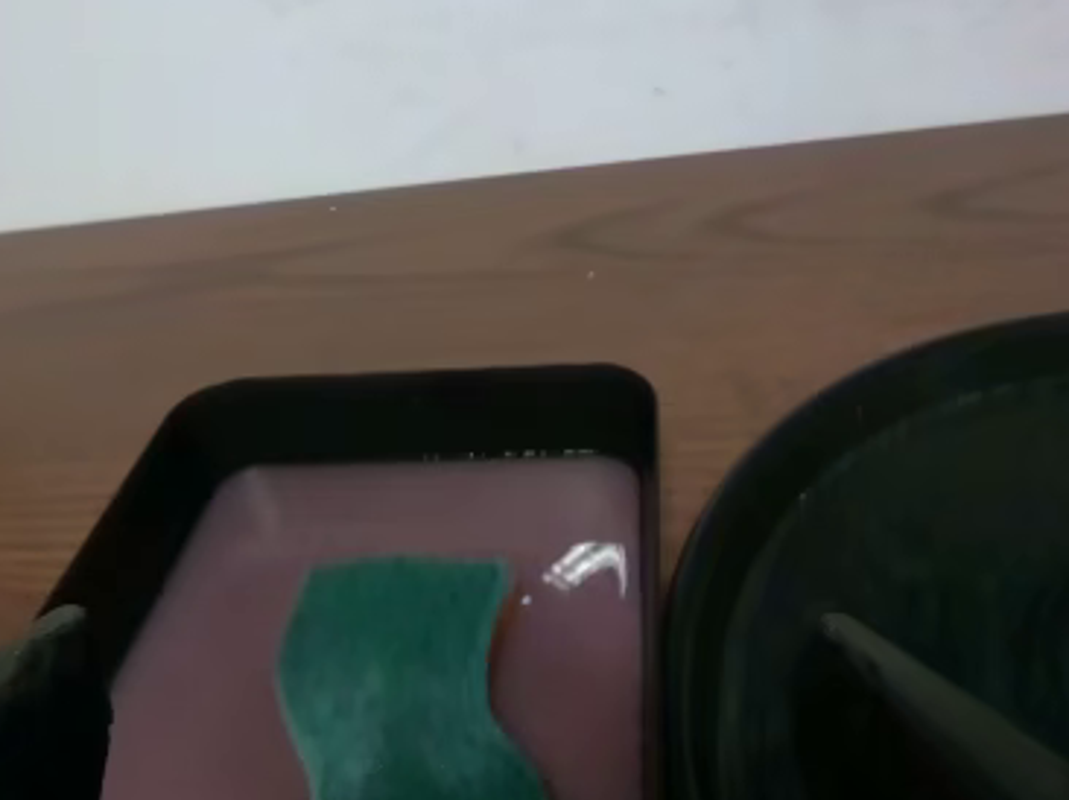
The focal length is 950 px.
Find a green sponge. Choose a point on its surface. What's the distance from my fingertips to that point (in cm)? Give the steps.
Where the fingertips would meet: pixel (440, 661), depth ≈ 9.5 cm
Green sponge: pixel (422, 778), depth ≈ 23.4 cm
Ahead = object depth - fingertip depth = 23.4 - 9.5 = 13.9 cm
Right of the fingertips ≈ -0.6 cm
Down from the fingertips ≈ 7.8 cm
Total distance = sqrt(ahead^2 + right^2 + down^2) = sqrt(13.9^2 + (-0.6)^2 + 7.8^2) = 16.0 cm
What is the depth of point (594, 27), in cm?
55.4
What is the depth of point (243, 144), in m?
0.622
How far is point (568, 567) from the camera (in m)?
0.319
